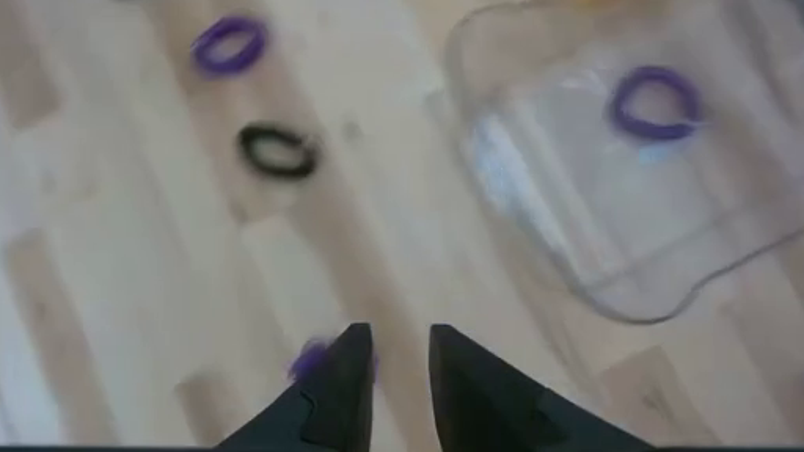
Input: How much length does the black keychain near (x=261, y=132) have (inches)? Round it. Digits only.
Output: 2
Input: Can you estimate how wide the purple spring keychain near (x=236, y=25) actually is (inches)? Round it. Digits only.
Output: 2
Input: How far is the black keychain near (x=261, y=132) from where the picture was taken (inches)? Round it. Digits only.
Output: 14
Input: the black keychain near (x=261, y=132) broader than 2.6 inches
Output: No
